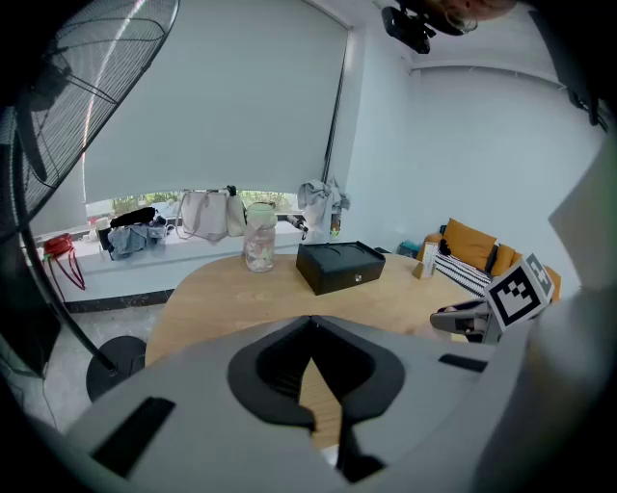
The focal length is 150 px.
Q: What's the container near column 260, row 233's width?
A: 7.4 centimetres
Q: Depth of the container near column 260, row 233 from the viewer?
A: 34.7 centimetres
